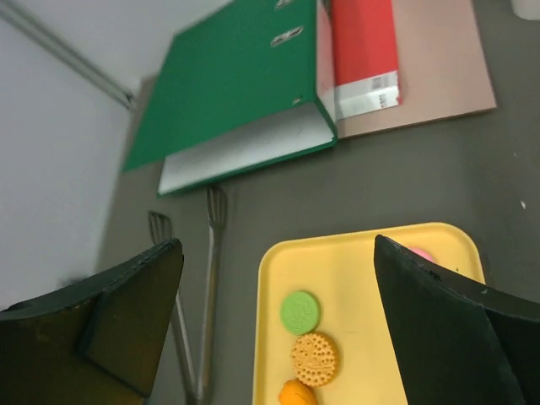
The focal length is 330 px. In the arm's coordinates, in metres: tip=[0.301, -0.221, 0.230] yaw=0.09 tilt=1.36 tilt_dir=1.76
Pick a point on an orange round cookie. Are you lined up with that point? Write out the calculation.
Orange round cookie: pixel (315, 354)
Where the gripper would land, going straight down: (370, 310)
Offset right in the picture ≈ -0.054 m
Offset up in the picture ≈ -0.039 m
Picture right, in the arm's axes = (cos(yaw), sin(yaw)) = (cos(0.09), sin(0.09)) = (0.996, 0.090)
Picture up, in the arm's axes = (-sin(yaw), cos(yaw)) = (-0.090, 0.996)
Move = offset right × picture right + offset up × picture up = -0.054 × (0.996, 0.090) + (-0.039) × (-0.090, 0.996) = (-0.050, -0.044) m
Goal = tip + move = (0.301, -0.221) + (-0.050, -0.044) = (0.251, -0.265) m
Distance to move = √((-0.050)² + (-0.044)²) = 0.067 m
Lined up (within 0.02 m)? 0.067 ≥ 0.02, so no
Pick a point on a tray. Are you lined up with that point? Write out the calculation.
Tray: pixel (331, 267)
Where the gripper would land, going straight down: (370, 310)
Offset right in the picture ≈ -0.036 m
Offset up in the picture ≈ 0.045 m
Picture right, in the arm's axes = (cos(yaw), sin(yaw)) = (cos(0.09), sin(0.09)) = (0.996, 0.090)
Picture up, in the arm's axes = (-sin(yaw), cos(yaw)) = (-0.090, 0.996)
Move = offset right × picture right + offset up × picture up = -0.036 × (0.996, 0.090) + 0.045 × (-0.090, 0.996) = (-0.040, 0.042) m
Goal = tip + move = (0.301, -0.221) + (-0.040, 0.042) = (0.261, -0.179) m
Distance to move = √((-0.040)² + 0.042²) = 0.058 m
Lined up (within 0.02 m)? 0.058 ≥ 0.02, so no
